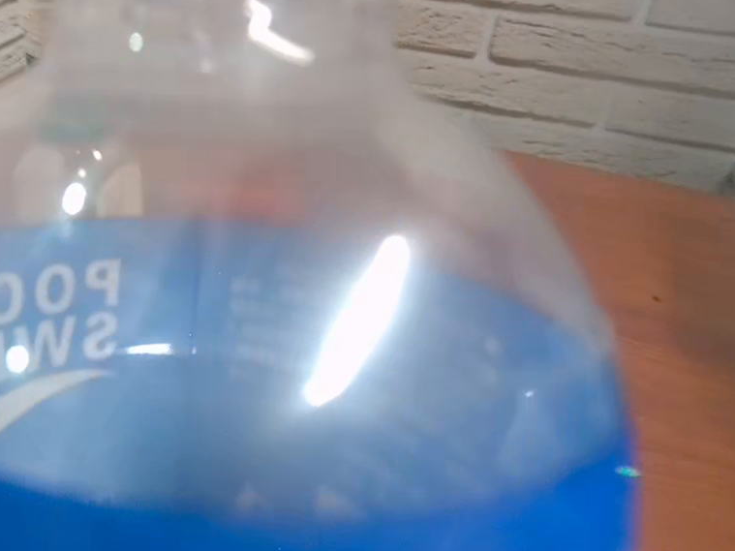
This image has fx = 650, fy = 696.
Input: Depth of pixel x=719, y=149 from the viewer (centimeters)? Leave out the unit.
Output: 68.4
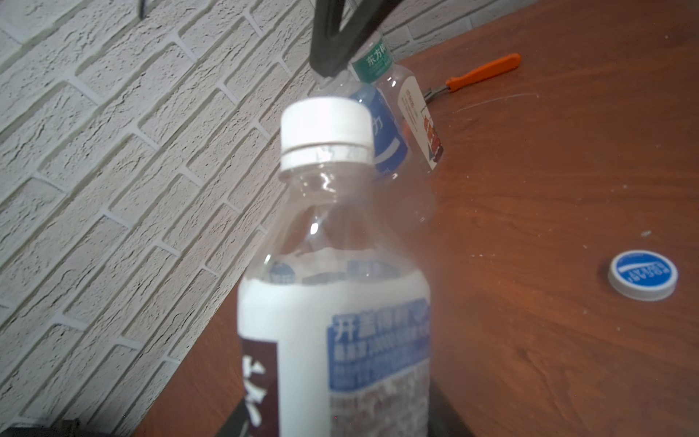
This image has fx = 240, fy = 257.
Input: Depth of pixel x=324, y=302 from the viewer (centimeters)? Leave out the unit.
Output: 5.6
